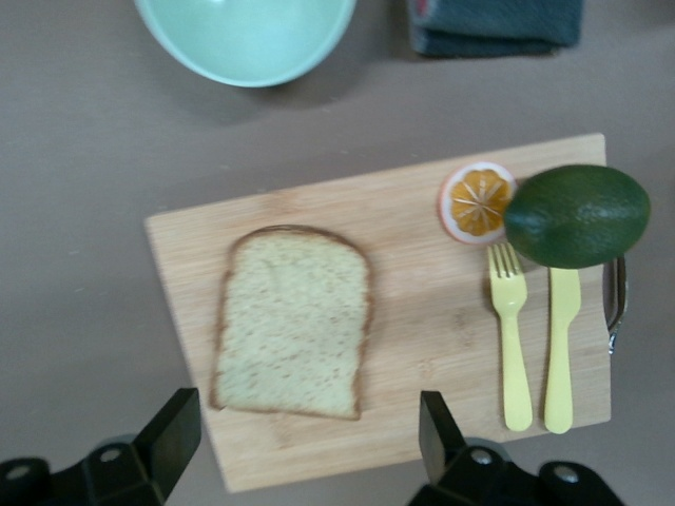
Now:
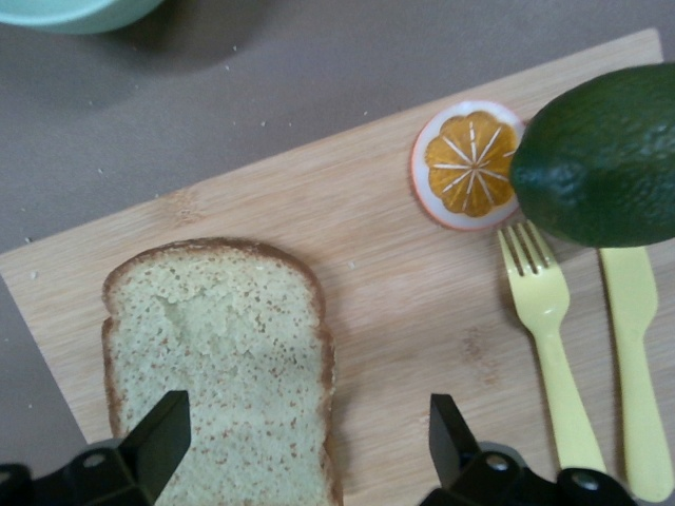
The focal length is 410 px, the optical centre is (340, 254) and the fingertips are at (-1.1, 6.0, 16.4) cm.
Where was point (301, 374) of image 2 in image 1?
[350, 323]
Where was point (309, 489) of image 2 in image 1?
[341, 400]
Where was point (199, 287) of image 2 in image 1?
[294, 258]
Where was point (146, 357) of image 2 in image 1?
[249, 300]
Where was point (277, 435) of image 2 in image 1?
[327, 362]
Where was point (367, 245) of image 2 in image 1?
[403, 244]
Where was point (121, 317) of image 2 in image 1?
[237, 271]
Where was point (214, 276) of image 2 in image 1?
[305, 252]
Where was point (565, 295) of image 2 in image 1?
[524, 294]
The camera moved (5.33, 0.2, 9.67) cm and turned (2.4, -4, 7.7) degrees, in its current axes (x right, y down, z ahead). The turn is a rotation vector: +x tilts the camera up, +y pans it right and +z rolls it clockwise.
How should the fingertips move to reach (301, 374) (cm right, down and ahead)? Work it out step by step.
Same point in image 1: (350, 323)
Lens distortion: small
Without the rotation = (350, 323) rotated by (-2.4, 4, -7.7) degrees = (389, 337)
Disparity in x = 389 - 301 = 88 px
Pixels from centre = 389 - 340 = 49 px
Depth = (focal length × move right - pixels from centre × move ahead) / disparity = (410 × 5.33 - 49 × 9.67) / 88 = (2185.3 - 473.83) / 88 = 1711.47 / 88 = 19.4 cm
Right of the camera = (x - centre x) × depth / focal length = (301 - 340) × 19.4 / 410 = -1.8 cm
Down from the camera = (y - centre y) × depth / focal length = (374 - 254) × 19.4 / 410 = 5.7 cm
From the fingertips = (right, down, depth) - fingertips = (-1.8, 5.7, 19.4) - (-1.1, 6.0, 16.4) = (-0.7, -0.3, 3.0) cm
Between the fingers? no
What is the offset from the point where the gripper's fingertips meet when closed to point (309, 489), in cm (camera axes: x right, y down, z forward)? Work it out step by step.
Same point in image 1: (341, 400)
Lens distortion: small
Without the rotation = (341, 400) rotated by (-2.4, 4, -7.7) degrees = (391, 417)
Disparity in x = 391 - 309 = 82 px
Pixels from centre = 391 - 340 = 51 px
Depth = (focal length × move right - pixels from centre × move ahead) / disparity = (410 × 5.33 - 51 × 9.67) / 82 = (2185.3 - 493.17) / 82 = 1692.13 / 82 = 20.6 cm
Right of the camera = (x - centre x) × depth / focal length = (309 - 340) × 20.6 / 410 = -1.6 cm
Down from the camera = (y - centre y) × depth / focal length = (489 - 254) × 20.6 / 410 = 11.8 cm
From the fingertips = (right, down, depth) - fingertips = (-1.6, 11.8, 20.6) - (-1.1, 6.0, 16.4) = (-0.5, 5.8, 4.2) cm
Between the fingers? no
